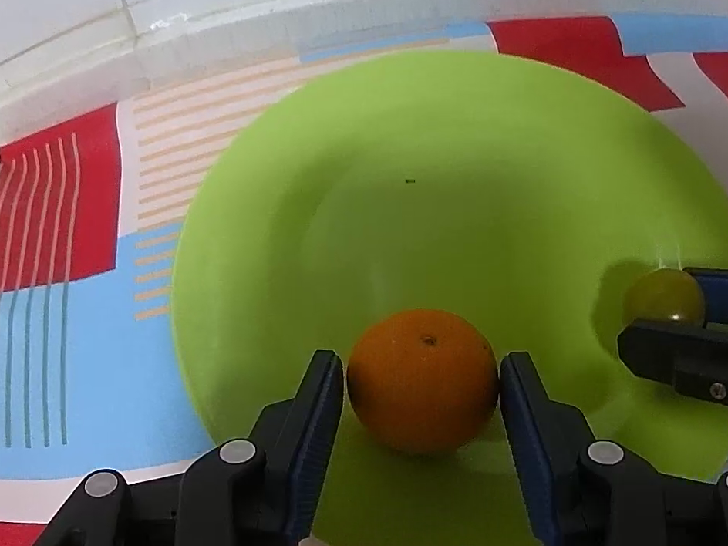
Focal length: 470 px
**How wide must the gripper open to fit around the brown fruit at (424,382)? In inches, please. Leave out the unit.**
1.3

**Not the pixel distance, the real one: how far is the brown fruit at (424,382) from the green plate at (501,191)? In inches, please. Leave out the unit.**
4.3

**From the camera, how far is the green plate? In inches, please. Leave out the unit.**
7.4

